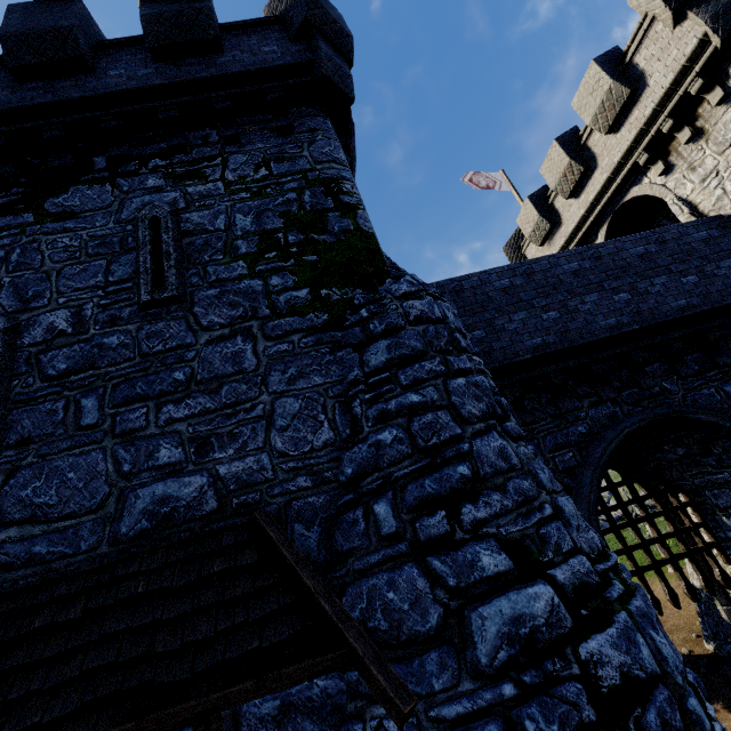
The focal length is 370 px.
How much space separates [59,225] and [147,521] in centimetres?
518

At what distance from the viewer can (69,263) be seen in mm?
5688

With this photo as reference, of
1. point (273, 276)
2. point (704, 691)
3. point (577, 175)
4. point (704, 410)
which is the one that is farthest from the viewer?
point (577, 175)

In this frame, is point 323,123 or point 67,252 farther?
point 323,123

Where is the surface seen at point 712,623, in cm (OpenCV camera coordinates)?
(1126, 837, 1188)

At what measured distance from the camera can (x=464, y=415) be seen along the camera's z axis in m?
4.38

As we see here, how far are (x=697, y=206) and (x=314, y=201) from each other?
11261mm

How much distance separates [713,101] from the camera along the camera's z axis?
929 centimetres

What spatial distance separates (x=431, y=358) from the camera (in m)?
4.85

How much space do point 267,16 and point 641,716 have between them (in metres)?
12.3

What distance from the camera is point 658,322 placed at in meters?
8.34

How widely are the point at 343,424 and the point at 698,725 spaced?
4.06m

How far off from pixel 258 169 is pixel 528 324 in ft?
21.3

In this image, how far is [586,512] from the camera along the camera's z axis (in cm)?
695

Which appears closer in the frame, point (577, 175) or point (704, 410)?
point (704, 410)

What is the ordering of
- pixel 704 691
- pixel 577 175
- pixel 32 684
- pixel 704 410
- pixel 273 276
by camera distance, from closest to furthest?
pixel 32 684
pixel 704 691
pixel 273 276
pixel 704 410
pixel 577 175

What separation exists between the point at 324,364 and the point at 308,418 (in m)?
0.77

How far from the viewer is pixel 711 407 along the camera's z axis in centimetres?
807

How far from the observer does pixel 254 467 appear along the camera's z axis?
436 cm

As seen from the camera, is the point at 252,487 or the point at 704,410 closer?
the point at 252,487

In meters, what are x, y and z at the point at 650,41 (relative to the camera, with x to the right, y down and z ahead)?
(7.86, -8.93, 10.08)

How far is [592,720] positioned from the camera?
2.81m

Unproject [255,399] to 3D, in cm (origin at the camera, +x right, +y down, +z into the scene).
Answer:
(-142, 44, 472)
